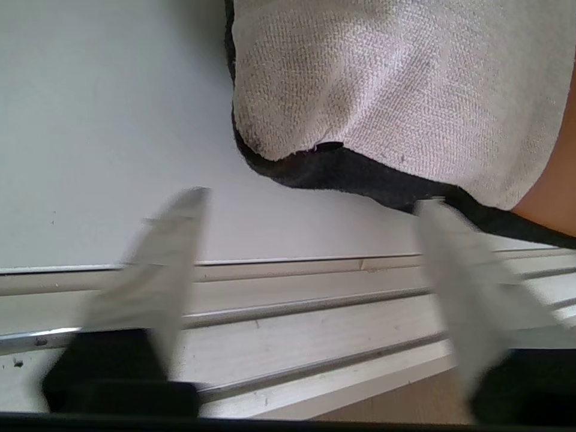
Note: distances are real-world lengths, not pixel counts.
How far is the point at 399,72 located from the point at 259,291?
161 mm

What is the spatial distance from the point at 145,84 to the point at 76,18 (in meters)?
0.050

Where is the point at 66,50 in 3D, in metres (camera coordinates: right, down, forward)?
(-0.126, -0.094, 0.218)

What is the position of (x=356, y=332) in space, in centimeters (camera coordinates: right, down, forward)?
(5.3, 9.1, 30.7)

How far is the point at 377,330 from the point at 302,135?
8.30 inches

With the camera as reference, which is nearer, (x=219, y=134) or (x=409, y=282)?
(x=219, y=134)

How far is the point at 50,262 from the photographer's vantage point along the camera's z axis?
198mm

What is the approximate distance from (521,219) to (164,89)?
0.266 meters

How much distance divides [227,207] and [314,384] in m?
0.139

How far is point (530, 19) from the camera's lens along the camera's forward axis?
0.773 feet

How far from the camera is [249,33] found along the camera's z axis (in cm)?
17.2

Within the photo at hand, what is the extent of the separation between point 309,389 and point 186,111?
20.6 centimetres

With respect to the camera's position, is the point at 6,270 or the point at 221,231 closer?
the point at 6,270

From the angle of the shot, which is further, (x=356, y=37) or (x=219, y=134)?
(x=219, y=134)

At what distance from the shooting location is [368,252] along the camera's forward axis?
0.331m

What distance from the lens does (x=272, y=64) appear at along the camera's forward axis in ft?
0.541

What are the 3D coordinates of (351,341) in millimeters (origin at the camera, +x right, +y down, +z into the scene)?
(49, 97, 303)

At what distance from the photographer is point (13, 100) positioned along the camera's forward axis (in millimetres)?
198

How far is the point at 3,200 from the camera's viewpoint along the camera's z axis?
0.190m

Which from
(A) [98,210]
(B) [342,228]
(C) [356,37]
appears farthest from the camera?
(B) [342,228]

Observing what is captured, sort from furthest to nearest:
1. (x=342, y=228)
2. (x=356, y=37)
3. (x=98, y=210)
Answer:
(x=342, y=228) → (x=98, y=210) → (x=356, y=37)

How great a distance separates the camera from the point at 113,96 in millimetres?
231

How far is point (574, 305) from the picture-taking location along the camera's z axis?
0.552m
